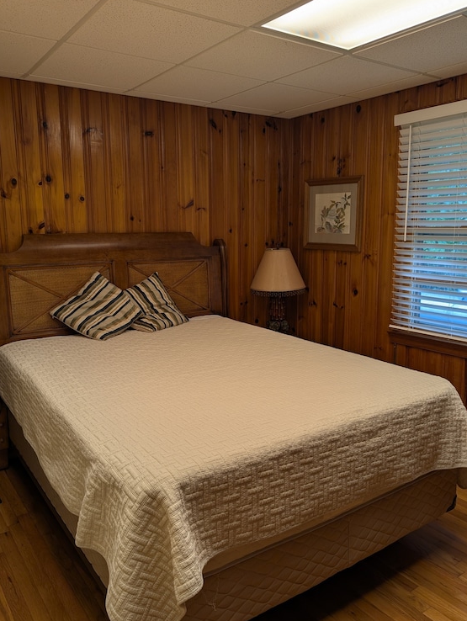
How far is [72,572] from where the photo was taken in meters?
2.29

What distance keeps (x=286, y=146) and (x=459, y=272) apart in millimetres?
1969

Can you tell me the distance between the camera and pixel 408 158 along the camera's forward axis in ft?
11.5

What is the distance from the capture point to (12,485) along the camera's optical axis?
3.08 metres

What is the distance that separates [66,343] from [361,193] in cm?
237

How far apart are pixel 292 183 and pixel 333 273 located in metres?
0.93

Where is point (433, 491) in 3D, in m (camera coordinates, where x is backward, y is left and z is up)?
(-2.36, -0.91, -0.83)

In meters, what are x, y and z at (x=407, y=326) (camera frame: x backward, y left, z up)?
(-3.67, -1.24, -0.12)

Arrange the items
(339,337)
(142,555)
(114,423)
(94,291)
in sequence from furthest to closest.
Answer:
1. (339,337)
2. (94,291)
3. (114,423)
4. (142,555)

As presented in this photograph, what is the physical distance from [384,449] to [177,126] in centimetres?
290

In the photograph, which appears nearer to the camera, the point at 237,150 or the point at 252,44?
the point at 252,44

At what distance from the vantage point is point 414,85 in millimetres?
3366

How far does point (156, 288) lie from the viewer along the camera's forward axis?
375 centimetres

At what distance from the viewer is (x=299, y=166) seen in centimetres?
446

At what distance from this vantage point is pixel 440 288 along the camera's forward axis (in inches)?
134

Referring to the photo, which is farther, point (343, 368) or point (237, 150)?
point (237, 150)

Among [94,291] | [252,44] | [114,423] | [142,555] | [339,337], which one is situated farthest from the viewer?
[339,337]

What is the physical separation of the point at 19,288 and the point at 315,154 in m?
2.53

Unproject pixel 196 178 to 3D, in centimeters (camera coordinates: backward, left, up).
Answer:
(-408, 29, 104)

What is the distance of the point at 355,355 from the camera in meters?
2.91

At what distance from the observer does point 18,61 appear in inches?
113

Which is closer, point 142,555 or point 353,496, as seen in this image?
point 142,555

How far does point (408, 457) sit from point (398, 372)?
0.52 m
